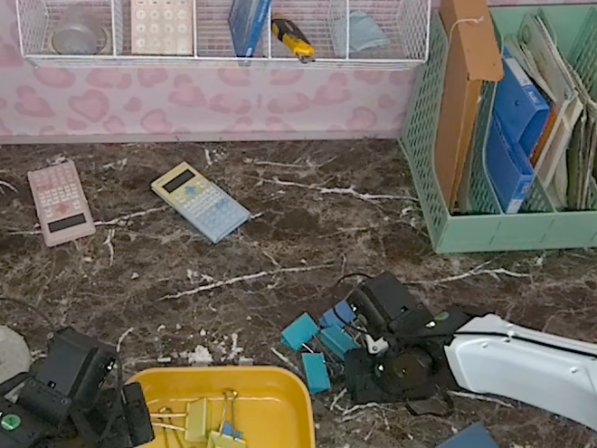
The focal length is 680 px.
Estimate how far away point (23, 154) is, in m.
1.214
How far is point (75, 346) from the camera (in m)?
0.632
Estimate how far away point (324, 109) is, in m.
1.231
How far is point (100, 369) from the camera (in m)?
0.651
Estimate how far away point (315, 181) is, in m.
1.172
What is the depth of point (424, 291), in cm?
102.7
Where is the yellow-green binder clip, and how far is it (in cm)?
(195, 421), 88.4 cm
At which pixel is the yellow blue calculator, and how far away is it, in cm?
(184, 185), 114.7 cm
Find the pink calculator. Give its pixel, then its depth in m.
(59, 199), 1.131 m
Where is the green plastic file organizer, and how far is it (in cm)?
(525, 128), 97.7 cm
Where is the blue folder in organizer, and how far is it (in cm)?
(517, 114), 98.9 cm
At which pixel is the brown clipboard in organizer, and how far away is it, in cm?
(469, 53), 85.6 cm
